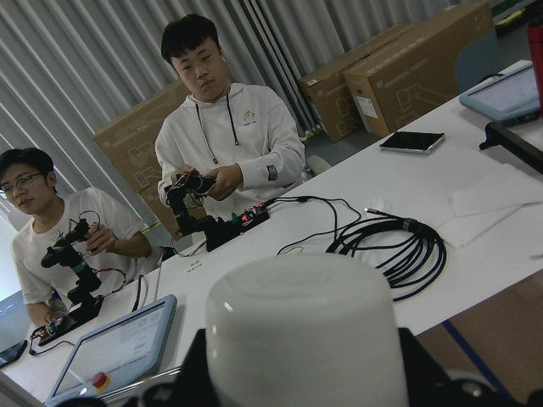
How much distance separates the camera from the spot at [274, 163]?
138.4 cm
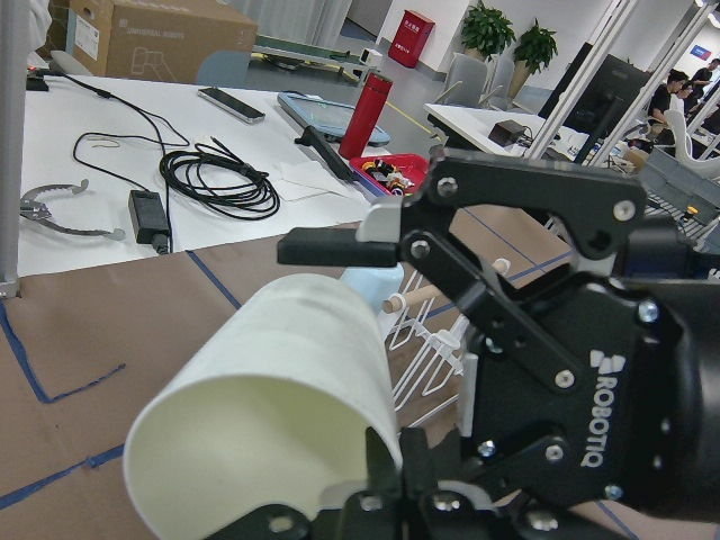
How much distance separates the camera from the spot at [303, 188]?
114.8 cm
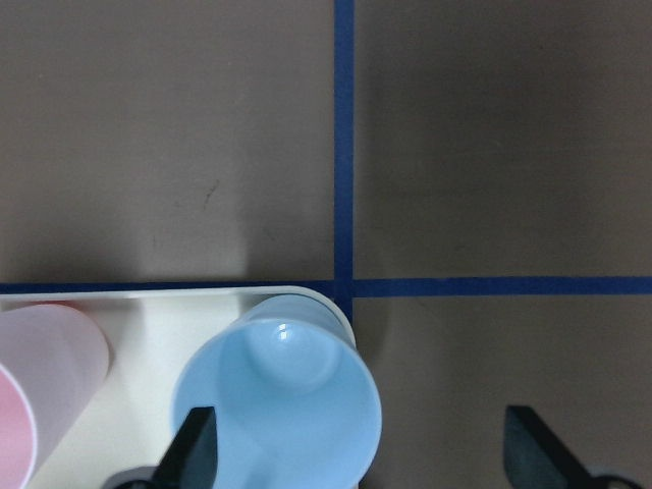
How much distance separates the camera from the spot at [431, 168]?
24.5 cm
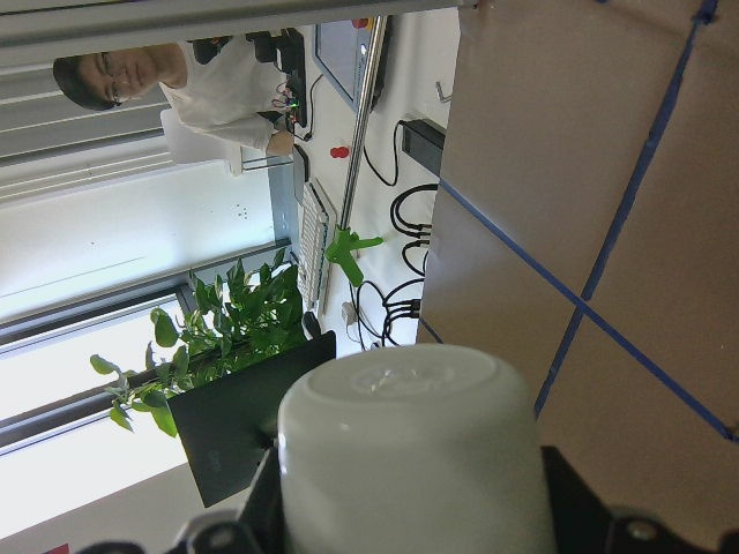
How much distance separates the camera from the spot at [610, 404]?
51.2 cm
